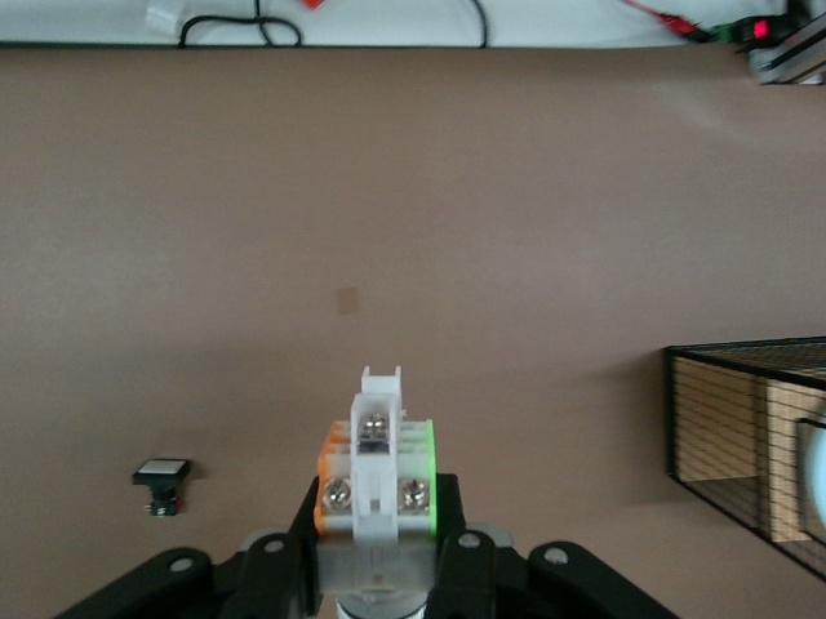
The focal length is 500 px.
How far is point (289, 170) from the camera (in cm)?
56.0
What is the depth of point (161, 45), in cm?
54.7
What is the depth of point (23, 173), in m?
0.548
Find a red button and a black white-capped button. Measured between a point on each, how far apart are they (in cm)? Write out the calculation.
Red button: pixel (760, 29), depth ≈ 55.4 cm
Black white-capped button: pixel (163, 475), depth ≈ 54.2 cm
Offset in the image plane ≈ 82.5 cm
Depth offset = 55.4 − 54.2 = 1.2 cm
Straight-line distance = √(offset in the image plane² + depth offset²) = √(82.5² + 1.2²) = 82.5 cm
